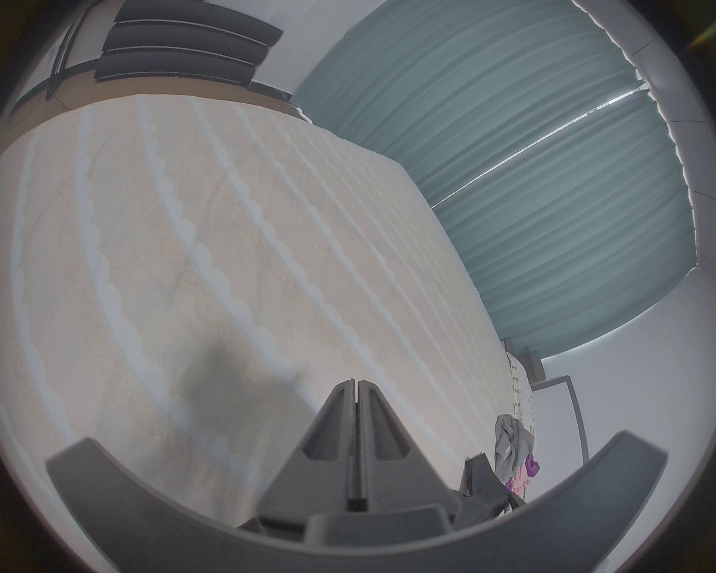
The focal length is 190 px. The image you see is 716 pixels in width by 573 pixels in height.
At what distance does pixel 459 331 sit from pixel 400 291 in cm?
29.2

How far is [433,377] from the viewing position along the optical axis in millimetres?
307

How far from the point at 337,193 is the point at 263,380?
0.307 metres

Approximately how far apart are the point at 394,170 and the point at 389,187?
0.970 feet

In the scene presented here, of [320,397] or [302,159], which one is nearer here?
[320,397]

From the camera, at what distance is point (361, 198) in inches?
15.24

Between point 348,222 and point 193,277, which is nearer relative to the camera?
point 193,277

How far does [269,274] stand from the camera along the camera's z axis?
0.172 metres

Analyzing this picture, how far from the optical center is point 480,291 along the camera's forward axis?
55.56 inches

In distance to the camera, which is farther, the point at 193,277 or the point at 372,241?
the point at 372,241

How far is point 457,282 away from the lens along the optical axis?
71.9cm

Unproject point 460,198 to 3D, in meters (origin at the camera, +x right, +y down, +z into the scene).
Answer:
(0.725, -0.621, 1.197)

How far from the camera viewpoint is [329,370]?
0.176 metres

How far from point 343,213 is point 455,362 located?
1.297 feet

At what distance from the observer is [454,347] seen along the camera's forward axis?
429mm

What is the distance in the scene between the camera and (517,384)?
0.947m

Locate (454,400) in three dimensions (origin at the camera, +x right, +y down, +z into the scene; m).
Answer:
(0.198, 0.232, 0.333)

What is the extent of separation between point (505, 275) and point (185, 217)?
1716 millimetres

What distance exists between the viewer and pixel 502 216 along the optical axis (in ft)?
3.623

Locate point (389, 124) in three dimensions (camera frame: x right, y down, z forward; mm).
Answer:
(244, -1242, 1203)

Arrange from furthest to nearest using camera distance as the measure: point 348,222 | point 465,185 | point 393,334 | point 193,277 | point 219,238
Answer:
point 465,185
point 348,222
point 393,334
point 219,238
point 193,277

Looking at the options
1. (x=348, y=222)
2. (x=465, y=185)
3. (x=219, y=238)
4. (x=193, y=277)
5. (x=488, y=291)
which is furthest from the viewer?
(x=488, y=291)

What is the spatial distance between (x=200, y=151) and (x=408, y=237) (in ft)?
1.513
